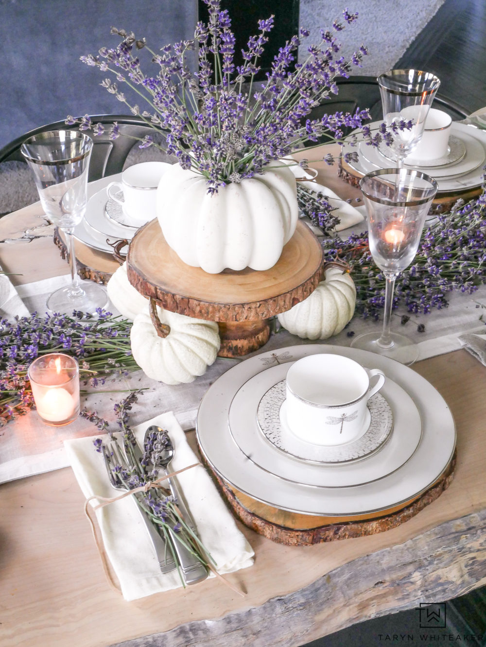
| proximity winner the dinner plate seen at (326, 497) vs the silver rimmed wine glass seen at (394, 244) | the dinner plate |
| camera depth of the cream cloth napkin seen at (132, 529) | 100.0 centimeters |
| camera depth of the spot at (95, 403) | 116.7 centimeters |
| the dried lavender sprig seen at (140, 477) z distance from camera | 103.3 centimeters |
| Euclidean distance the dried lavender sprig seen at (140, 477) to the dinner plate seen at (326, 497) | 20.0 centimeters |
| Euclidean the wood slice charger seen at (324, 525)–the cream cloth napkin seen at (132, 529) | 19.6 centimeters |
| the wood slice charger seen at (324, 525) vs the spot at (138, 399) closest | the wood slice charger seen at (324, 525) |
